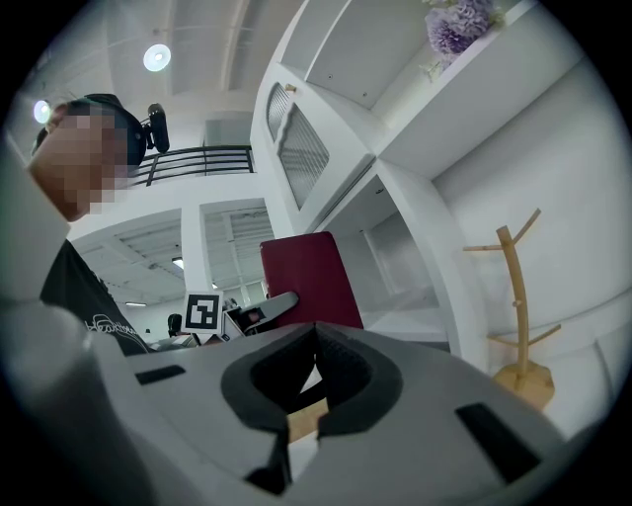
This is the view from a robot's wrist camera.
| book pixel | x=307, y=279 |
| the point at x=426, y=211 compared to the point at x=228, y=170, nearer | The point at x=426, y=211 |
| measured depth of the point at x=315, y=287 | 280 millimeters |
